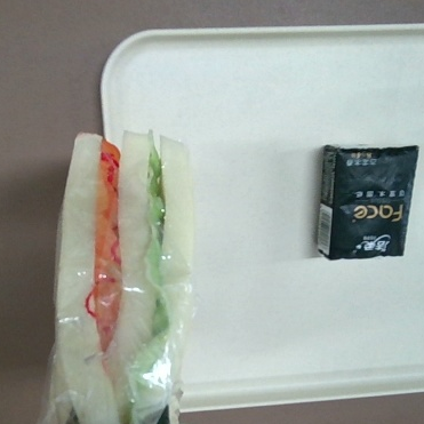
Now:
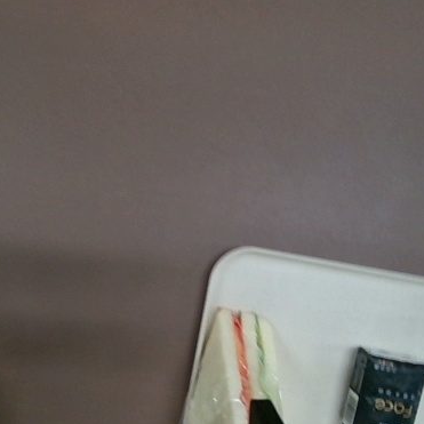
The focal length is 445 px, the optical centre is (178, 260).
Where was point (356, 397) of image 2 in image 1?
[329, 210]
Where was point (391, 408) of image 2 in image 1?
[375, 214]
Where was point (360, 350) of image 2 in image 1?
[326, 148]
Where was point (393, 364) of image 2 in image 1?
[371, 153]
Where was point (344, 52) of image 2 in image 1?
out of view
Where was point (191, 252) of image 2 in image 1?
[67, 59]
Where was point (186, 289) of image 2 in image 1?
[76, 117]
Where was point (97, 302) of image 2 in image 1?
out of view
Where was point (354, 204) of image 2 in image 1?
out of view
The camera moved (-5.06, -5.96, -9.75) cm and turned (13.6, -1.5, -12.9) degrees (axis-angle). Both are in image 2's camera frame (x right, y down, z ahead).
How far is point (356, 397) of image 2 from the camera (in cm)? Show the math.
Match in image 1: (329, 210)
Lens distortion: small
Corrected for the turn = (329, 210) rotated by (-13.6, 1.5, 12.9) degrees = (339, 352)
Shift in y = 352 − 397 = -45 px
Pixels from centre = 352 − 260 = 92 px
Depth = (focal length × move down − pixels from centre × move ahead) / shift = (445 × (-5.96) − 92 × (-9.75)) / (-45) = (-2652.2 − (-897)) / (-45) = -1755.2 / (-45) = 39.0 cm
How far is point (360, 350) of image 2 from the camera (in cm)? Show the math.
Match in image 1: (326, 148)
Lens distortion: small
Corrected for the turn = (326, 148) rotated by (-13.6, 1.5, 12.9) degrees = (345, 291)
Shift in y = 291 − 350 = -59 px
Pixels from centre = 291 − 260 = 31 px
Depth = (focal length × move down − pixels from centre × move ahead) / shift = (445 × (-5.96) − 31 × (-9.75)) / (-59) = (-2652.2 − (-302.25)) / (-59) = -2349.95 / (-59) = 39.8 cm
